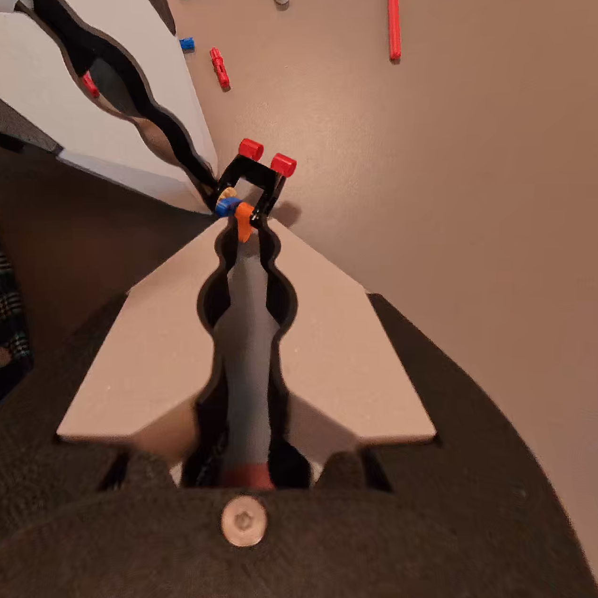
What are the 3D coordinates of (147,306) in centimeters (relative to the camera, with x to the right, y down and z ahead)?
(-3.6, 0.1, 8.6)

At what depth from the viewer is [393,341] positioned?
87 mm

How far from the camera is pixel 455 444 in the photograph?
0.229 ft

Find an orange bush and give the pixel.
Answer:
(244, 212)

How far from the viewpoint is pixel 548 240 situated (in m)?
0.158

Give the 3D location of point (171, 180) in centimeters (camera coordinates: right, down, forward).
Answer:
(-5.0, -4.6, 13.6)

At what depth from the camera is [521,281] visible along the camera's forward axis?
155 mm

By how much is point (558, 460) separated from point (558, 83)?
149 millimetres

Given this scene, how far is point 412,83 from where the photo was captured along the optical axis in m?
0.175

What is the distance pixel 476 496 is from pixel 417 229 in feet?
0.379

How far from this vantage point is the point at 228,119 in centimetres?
17.7

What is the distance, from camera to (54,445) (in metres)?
0.060

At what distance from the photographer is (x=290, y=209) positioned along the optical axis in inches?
6.54
